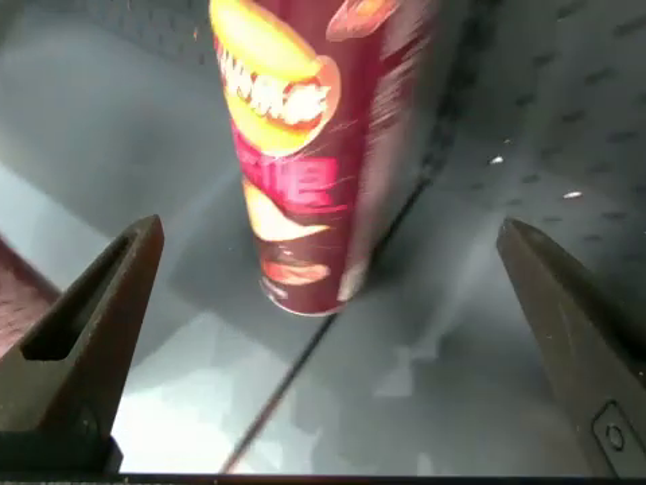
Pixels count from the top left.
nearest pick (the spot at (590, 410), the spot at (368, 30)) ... The spot at (590, 410).
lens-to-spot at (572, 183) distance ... 26 cm.
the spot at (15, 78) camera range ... 39 cm.
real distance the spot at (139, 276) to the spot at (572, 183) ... 25 cm.
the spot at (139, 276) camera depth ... 10 cm.
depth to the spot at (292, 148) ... 14 cm.
